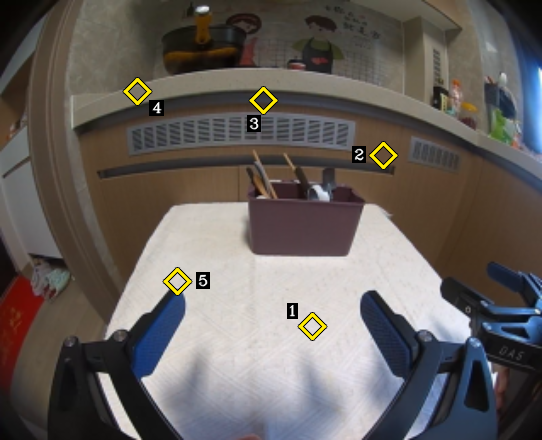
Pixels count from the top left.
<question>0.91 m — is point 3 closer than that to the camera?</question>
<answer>Yes.</answer>
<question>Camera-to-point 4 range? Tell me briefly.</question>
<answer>Roughly 0.338 m from the viewpoint.</answer>
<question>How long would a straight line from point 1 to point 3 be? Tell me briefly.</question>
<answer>They're about 0.458 m apart.</answer>
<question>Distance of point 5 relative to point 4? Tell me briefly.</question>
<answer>About 0.447 m, straight-line.</answer>
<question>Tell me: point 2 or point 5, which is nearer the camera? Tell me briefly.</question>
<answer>Point 5 sits closer.</answer>
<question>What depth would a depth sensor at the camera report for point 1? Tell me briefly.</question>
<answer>0.236 m from the camera.</answer>
